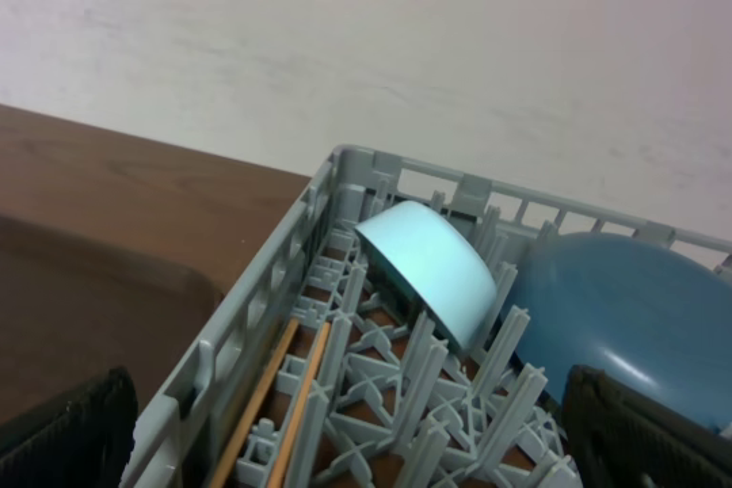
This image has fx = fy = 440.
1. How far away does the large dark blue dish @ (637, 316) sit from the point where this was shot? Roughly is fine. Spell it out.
eleven inches
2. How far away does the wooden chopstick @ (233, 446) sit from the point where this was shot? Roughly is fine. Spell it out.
nine inches
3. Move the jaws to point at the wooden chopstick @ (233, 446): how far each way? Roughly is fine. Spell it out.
two inches to the left; five inches down
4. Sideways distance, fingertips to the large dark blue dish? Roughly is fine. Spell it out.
eight inches to the right
